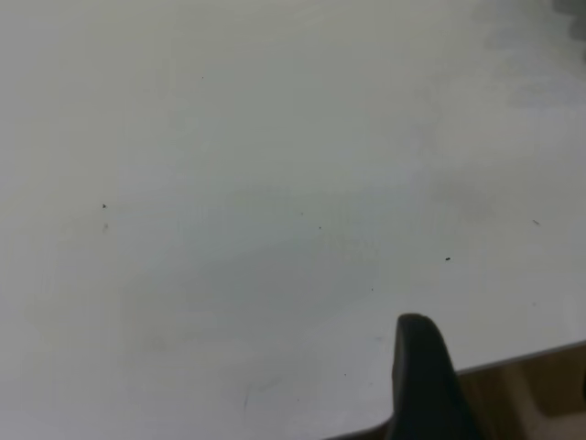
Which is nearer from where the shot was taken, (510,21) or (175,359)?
(175,359)

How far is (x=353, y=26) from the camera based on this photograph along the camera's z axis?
53.6 centimetres

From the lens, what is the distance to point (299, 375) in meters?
0.39

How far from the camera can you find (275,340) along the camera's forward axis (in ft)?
1.33

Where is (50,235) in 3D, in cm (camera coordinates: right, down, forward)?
(-19.4, 0.7, 44.3)

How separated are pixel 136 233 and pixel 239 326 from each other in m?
0.11

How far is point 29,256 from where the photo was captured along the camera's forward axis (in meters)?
0.43

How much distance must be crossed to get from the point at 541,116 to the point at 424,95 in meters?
0.10

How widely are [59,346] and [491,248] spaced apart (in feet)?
1.08

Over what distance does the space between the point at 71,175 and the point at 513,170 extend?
366 mm

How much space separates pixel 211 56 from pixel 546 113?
306mm

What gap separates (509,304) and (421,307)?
0.214 feet

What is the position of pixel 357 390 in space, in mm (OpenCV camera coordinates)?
(40, 113, 389)

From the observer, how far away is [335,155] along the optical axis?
18.77 inches

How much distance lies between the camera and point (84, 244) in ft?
1.44

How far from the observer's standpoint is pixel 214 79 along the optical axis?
1.689ft

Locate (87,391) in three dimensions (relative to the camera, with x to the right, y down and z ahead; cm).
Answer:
(-14.6, 11.4, 39.0)

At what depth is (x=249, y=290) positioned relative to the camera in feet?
1.39

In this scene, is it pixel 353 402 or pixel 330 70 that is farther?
pixel 330 70

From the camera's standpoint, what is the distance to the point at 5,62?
0.52m
